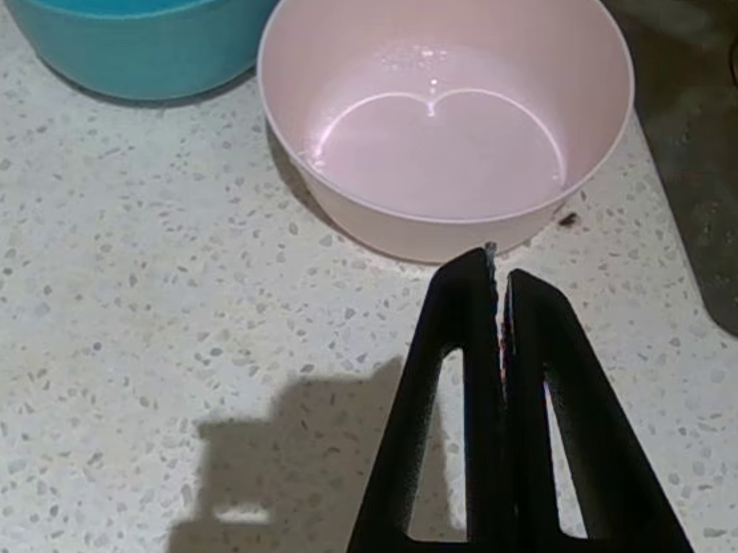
- Compare the depth of pixel [334, 386] and pixel [370, 118]. Which is farther?
1) pixel [370, 118] 2) pixel [334, 386]
- 1)
- Compare the depth of pixel [208, 93] and pixel [229, 319]. Which is farther?
1) pixel [229, 319] 2) pixel [208, 93]
- 2)
- Pixel [553, 53] — depth?
1) 20 cm 2) 49 cm 3) 31 cm 4) 77 cm
- 3)
- In this picture, how far from the camera is pixel [107, 138]?
1) 19 cm 2) 53 cm 3) 89 cm 4) 32 cm
- 4)
- Report the depth value at pixel [599, 266].
1) 29 cm 2) 53 cm
- 1)
- How far is pixel [370, 118] to pixel [599, 266]?
1) 10 cm 2) 5 cm
- 1)
